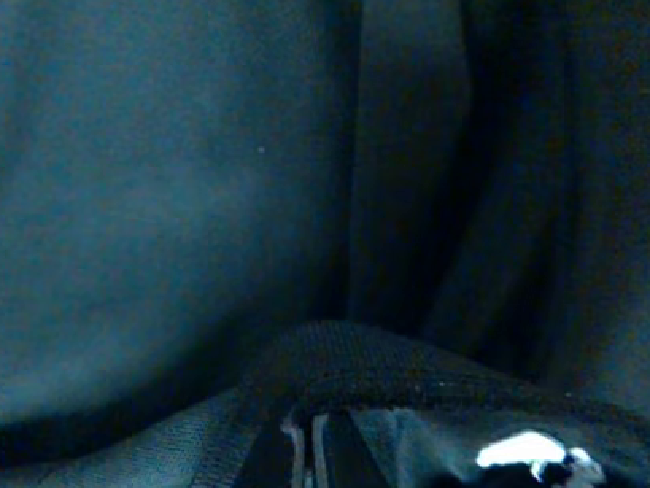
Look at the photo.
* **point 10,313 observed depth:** 16.5 centimetres
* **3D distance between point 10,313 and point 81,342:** 2.6 centimetres
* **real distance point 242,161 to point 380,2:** 6.2 centimetres
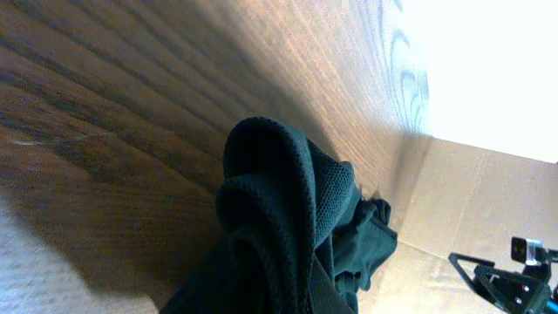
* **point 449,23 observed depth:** 46.2 centimetres
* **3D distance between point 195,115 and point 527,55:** 58.8 centimetres
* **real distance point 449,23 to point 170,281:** 54.0 centimetres
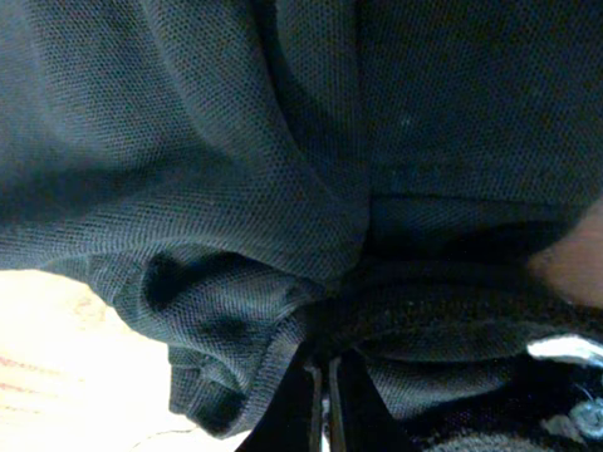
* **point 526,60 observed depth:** 8.0 centimetres
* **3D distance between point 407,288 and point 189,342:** 6.1 centimetres
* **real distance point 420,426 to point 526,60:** 9.5 centimetres
